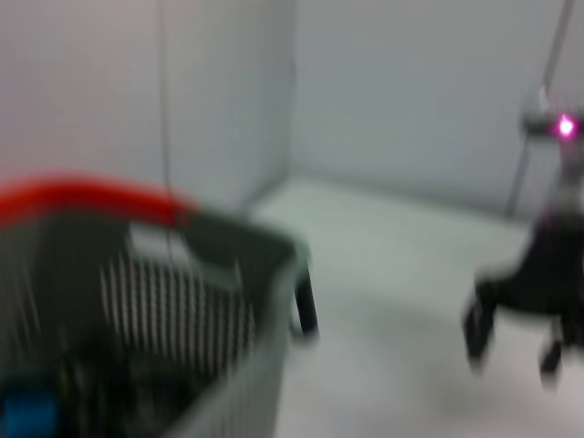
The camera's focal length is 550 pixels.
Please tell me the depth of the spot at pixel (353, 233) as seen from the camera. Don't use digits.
thirty-three inches
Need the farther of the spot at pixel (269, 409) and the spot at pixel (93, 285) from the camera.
the spot at pixel (93, 285)
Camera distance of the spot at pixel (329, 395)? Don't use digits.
twenty-one inches
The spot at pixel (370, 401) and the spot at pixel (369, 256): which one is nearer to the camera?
the spot at pixel (370, 401)
